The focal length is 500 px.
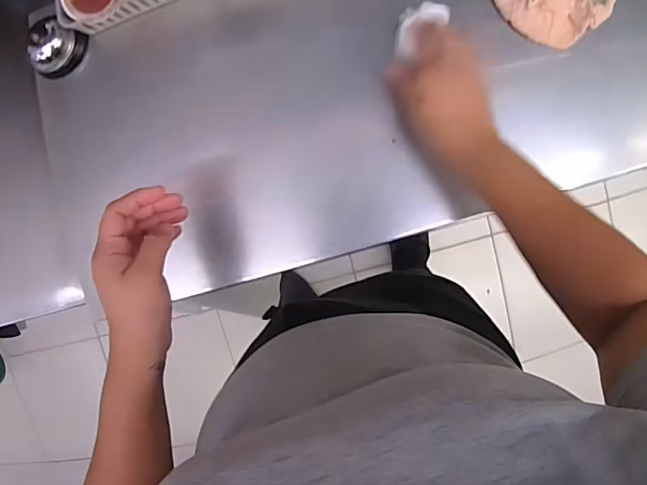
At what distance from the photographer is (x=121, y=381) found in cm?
34.2

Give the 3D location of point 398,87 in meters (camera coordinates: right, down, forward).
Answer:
(0.074, -0.152, 0.471)

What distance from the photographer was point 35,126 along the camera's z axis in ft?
1.71

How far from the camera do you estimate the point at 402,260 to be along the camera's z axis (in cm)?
135.0

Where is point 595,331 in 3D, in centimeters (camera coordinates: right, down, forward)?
(22.1, 7.3, 35.9)

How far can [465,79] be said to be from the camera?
1.382ft

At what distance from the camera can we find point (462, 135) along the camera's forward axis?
421mm

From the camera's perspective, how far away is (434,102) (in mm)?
430

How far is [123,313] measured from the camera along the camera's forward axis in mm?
343

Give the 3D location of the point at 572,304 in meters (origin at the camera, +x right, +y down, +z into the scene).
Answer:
(0.203, 0.051, 0.372)

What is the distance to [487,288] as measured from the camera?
4.478 ft

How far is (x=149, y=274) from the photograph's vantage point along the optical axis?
346 millimetres
